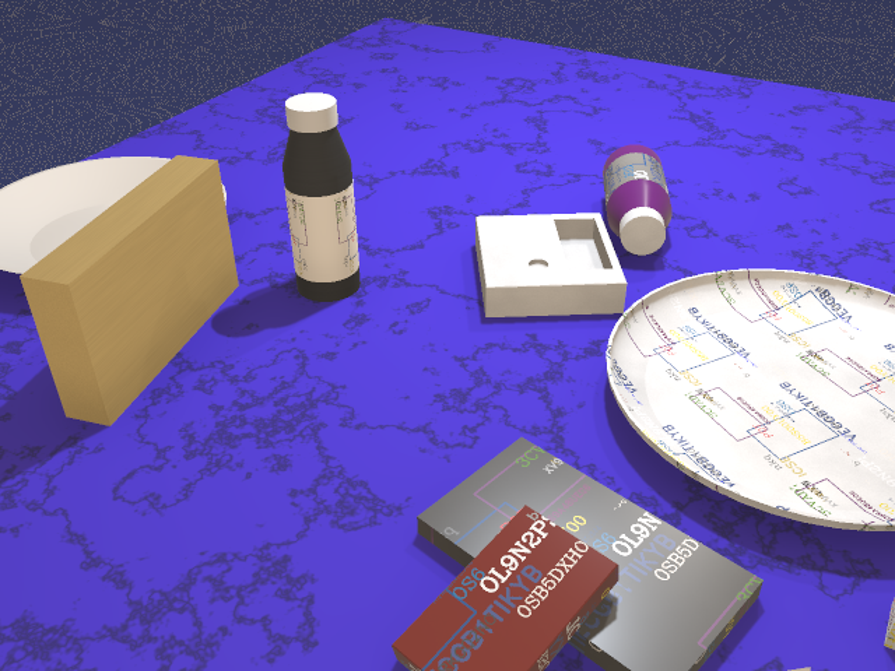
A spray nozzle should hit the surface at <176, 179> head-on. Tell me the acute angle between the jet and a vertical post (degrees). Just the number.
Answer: 0
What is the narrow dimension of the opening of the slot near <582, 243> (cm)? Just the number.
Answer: 2.9
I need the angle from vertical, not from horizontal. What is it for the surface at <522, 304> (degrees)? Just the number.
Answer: 0
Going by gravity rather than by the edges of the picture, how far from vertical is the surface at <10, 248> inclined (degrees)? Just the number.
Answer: 63
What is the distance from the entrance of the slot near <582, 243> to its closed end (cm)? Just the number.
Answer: 1.5
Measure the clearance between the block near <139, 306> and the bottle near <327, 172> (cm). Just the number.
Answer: 3.9
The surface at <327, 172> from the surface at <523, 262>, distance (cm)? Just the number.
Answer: 13.7
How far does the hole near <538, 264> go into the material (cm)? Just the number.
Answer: 0.3
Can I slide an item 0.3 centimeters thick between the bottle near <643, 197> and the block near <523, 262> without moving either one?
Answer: Yes.
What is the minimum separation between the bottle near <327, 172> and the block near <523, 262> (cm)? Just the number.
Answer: 8.0
